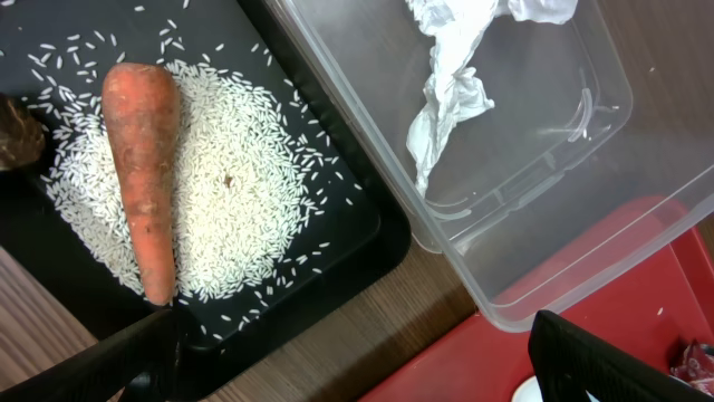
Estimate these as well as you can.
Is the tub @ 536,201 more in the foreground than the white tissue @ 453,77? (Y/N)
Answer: N.
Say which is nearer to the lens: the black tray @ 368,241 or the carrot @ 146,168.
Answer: The carrot.
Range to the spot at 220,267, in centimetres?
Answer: 24.3 cm.
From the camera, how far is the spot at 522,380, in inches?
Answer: 11.9 in.
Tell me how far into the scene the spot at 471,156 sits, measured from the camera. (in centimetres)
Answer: 25.5 cm.
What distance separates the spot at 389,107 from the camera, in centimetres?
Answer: 24.2 cm.
